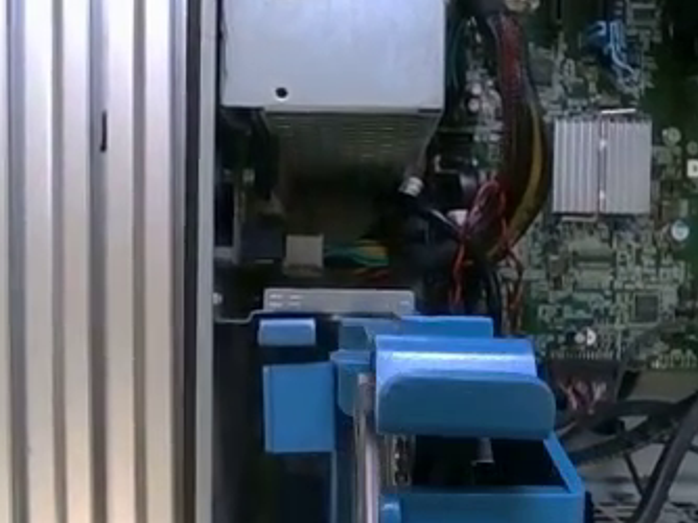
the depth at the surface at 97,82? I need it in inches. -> 15.4 inches
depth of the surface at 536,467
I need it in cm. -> 9.9 centimeters
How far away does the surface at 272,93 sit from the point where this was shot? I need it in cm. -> 23.4 centimeters
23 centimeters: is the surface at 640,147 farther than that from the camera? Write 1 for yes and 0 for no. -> 1
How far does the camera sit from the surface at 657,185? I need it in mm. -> 382 millimeters
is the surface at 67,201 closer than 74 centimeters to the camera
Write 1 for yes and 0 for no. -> 1
